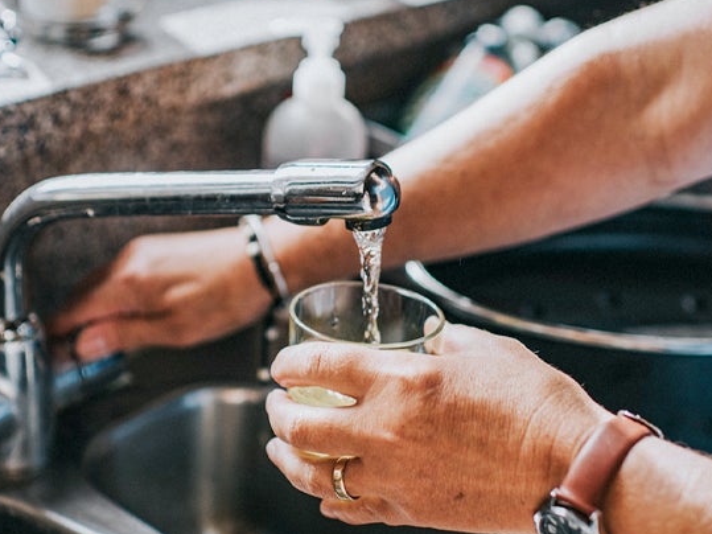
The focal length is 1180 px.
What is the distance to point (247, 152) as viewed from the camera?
54.5 inches

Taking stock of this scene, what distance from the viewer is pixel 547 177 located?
1060mm

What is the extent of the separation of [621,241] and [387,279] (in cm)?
30

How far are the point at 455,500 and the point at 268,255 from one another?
1.30 ft

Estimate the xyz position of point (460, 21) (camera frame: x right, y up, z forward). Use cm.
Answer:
(14, 33, 157)

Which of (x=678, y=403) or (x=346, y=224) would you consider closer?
(x=346, y=224)

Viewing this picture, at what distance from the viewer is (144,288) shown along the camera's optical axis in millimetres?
1073

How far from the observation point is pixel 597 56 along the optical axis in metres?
1.04

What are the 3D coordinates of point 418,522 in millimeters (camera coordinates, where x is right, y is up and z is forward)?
(39, -162, 745)

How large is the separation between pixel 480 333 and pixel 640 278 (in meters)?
0.58

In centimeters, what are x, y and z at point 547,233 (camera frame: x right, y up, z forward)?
(18, 3, 110)

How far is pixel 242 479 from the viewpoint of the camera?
3.81 feet

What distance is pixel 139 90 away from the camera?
1.16 metres

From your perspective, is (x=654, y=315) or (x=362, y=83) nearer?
(x=654, y=315)

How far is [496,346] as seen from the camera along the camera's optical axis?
29.8 inches

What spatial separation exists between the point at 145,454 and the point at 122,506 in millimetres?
122

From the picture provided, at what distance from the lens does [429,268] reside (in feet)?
4.00

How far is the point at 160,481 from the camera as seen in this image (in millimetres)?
1128

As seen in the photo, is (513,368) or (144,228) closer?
(513,368)

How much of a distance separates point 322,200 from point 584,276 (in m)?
0.63

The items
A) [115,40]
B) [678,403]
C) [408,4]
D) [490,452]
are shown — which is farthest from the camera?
[408,4]

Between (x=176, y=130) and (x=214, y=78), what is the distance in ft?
0.25

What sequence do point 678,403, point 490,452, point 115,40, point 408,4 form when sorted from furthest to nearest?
1. point 408,4
2. point 115,40
3. point 678,403
4. point 490,452
